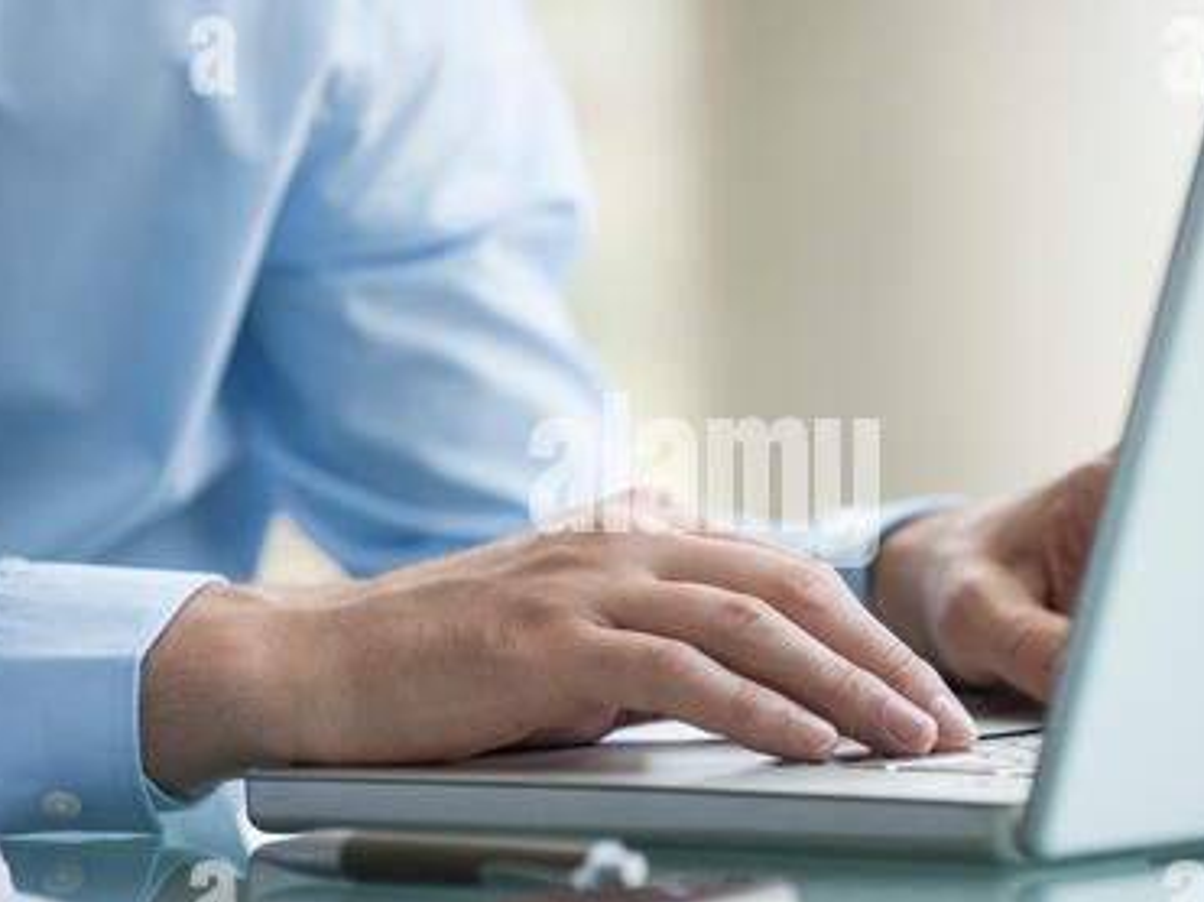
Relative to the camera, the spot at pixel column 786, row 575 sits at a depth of 93.2 centimeters.
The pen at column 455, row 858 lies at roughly 78.1 centimeters from the camera.
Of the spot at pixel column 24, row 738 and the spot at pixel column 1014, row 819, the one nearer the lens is the spot at pixel column 1014, row 819.
